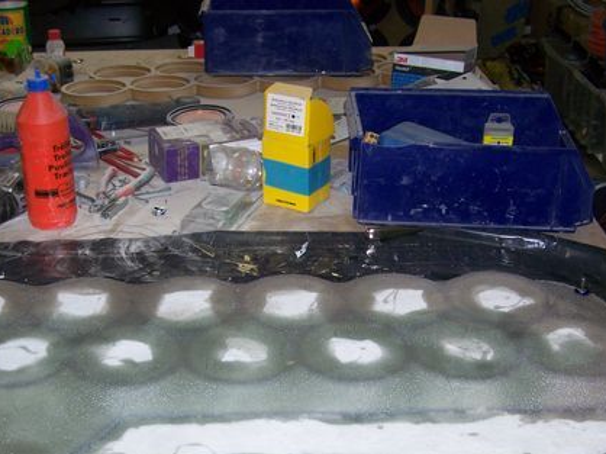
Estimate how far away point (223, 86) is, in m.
2.298
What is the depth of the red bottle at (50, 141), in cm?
164.3
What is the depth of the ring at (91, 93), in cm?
225.4
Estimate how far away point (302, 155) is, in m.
1.688
